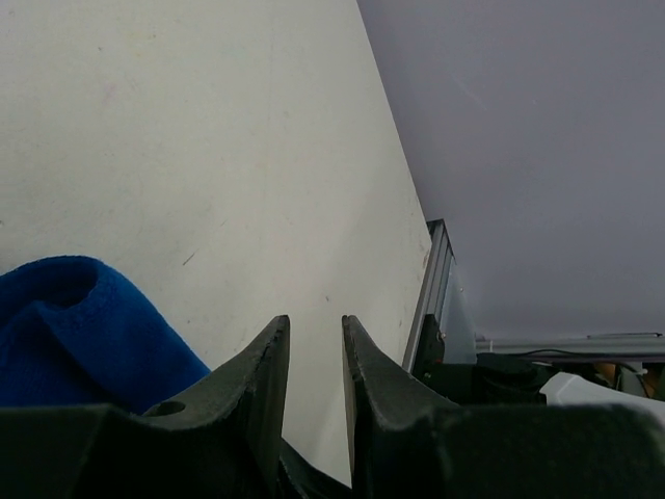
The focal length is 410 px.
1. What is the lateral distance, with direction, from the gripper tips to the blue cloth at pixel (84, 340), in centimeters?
7.5cm to the left
